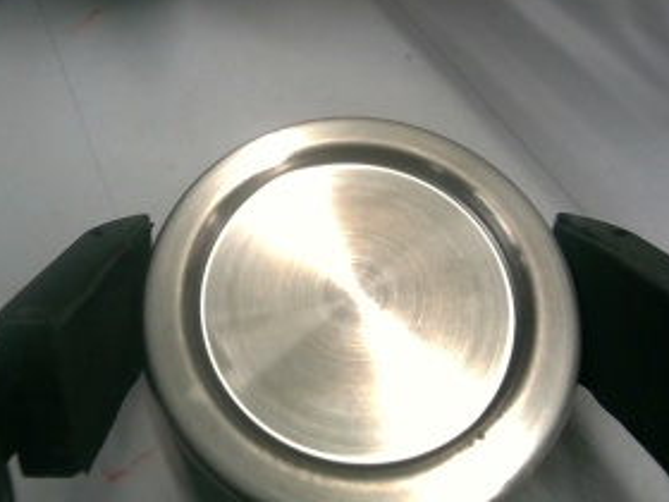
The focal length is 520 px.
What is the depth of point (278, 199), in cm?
8.3
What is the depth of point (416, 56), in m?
0.14
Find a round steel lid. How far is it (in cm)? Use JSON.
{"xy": [361, 326], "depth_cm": 7.4}
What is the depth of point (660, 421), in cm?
6.6
